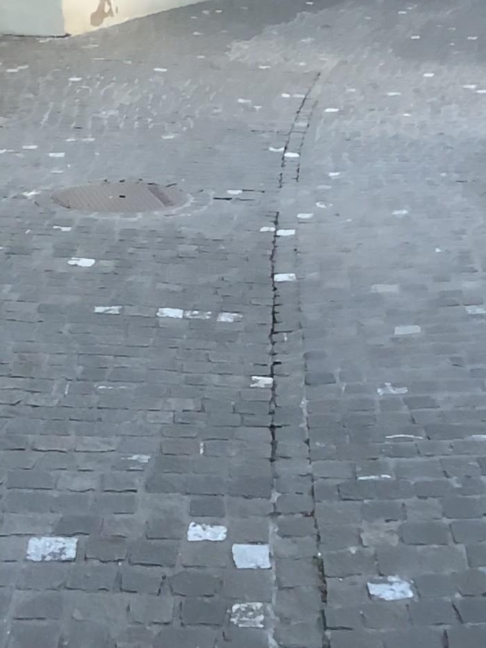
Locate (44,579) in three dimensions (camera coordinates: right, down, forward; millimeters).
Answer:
(-411, 530, 2370)

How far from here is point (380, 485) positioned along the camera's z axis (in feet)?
9.25

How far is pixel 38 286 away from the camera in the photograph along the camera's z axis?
432 centimetres

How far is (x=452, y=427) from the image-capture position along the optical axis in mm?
3143

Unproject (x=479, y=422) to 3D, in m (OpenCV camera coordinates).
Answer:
(0.67, 0.28, 3.17)

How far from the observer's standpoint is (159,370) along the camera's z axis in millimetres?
3553

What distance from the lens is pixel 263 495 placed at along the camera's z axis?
2.77 metres

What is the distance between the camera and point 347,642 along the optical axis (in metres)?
2.18

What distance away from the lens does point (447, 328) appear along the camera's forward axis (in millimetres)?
3928

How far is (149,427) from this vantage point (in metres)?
3.14

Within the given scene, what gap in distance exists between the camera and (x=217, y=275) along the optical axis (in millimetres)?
4545
